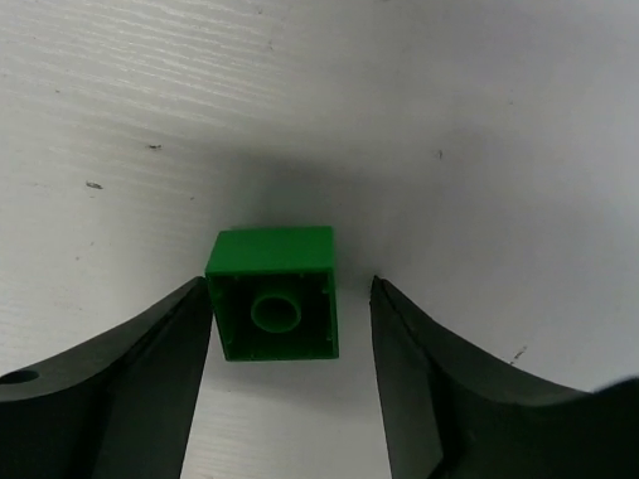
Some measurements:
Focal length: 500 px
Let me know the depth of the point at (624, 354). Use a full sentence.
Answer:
Along the camera's viewing axis, the point at (624, 354) is 16.6 centimeters out.
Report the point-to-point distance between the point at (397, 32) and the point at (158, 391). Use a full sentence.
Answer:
The segment joining the point at (397, 32) and the point at (158, 391) has a length of 9.3 centimeters.
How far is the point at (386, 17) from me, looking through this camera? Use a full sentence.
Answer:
The camera's distance to the point at (386, 17) comes out to 10.9 centimeters.
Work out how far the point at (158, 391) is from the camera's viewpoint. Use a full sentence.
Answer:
The z-distance from the camera to the point at (158, 391) is 10.1 centimeters.
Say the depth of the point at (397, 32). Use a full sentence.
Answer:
The range from the camera to the point at (397, 32) is 11.1 centimeters.
